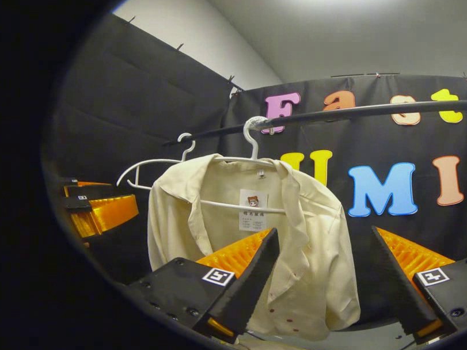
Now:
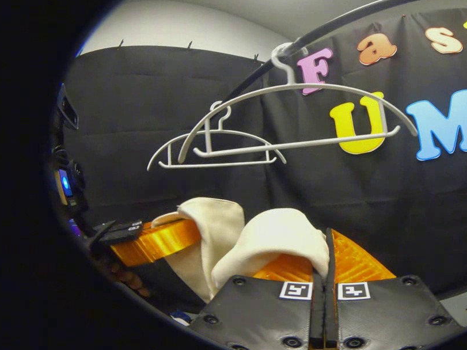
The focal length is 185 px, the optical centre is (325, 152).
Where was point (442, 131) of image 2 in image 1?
[375, 195]
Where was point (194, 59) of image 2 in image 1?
[178, 63]
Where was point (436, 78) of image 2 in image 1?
[384, 147]
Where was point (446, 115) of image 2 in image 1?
[382, 183]
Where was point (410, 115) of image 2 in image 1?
[350, 177]
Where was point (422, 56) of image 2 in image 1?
[379, 123]
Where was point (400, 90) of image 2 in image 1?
[348, 152]
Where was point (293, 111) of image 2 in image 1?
[249, 146]
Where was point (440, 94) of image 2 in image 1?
[382, 162]
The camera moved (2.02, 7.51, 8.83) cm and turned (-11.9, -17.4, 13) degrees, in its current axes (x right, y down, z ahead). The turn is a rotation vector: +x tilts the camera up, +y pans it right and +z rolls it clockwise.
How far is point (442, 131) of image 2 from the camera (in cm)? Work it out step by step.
Same point in image 1: (375, 195)
Lens distortion: too large to triangulate
Estimated depth ≈ 65.7 cm
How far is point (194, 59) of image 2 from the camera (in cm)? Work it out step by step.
Same point in image 1: (178, 63)
Lens distortion: too large to triangulate
Estimated depth ≈ 82.0 cm
